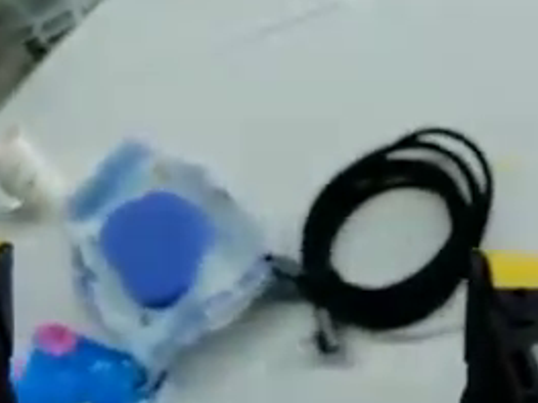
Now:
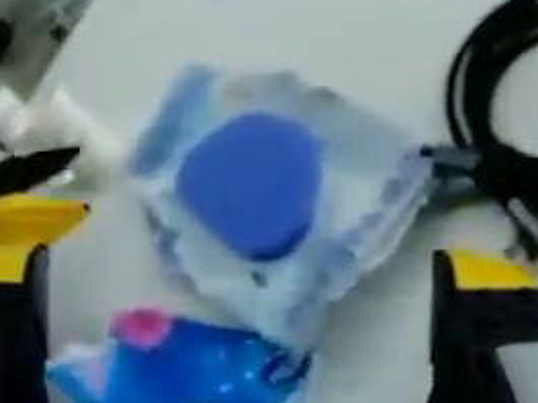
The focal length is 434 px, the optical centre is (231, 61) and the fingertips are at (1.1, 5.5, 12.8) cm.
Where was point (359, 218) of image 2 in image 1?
[217, 292]
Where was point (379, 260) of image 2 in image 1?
[221, 325]
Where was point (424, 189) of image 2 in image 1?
[264, 283]
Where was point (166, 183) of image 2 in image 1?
[94, 230]
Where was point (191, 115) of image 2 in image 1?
[123, 180]
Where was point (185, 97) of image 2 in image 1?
[121, 164]
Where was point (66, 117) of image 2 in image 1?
[23, 158]
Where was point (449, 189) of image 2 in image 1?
[283, 287]
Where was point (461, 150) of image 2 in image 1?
[296, 262]
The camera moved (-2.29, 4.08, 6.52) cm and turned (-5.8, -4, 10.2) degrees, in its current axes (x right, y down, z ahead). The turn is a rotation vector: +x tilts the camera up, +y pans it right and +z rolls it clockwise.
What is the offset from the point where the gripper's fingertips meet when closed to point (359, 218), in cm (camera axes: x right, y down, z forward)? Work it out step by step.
In image 1: (217, 292)
Lens distortion: too large to triangulate
Depth by eye ≈ 16.6 cm
Right of the camera ≈ 5.3 cm
Down from the camera ≈ 6.5 cm
Offset = (right, down, depth) - fingertips = (5.3, 6.5, 16.6) - (1.1, 5.5, 12.8) = (4.2, 1.0, 3.8) cm
Is that point where the fingertips would close? no
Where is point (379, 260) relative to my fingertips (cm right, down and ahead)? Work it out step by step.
In image 1: (221, 325)
Lens distortion: too large to triangulate
Depth by eye ≈ 13.9 cm
Right of the camera ≈ 5.4 cm
Down from the camera ≈ 7.2 cm
Offset = (right, down, depth) - fingertips = (5.4, 7.2, 13.9) - (1.1, 5.5, 12.8) = (4.3, 1.7, 1.1) cm
Is that point where the fingertips would close? maybe
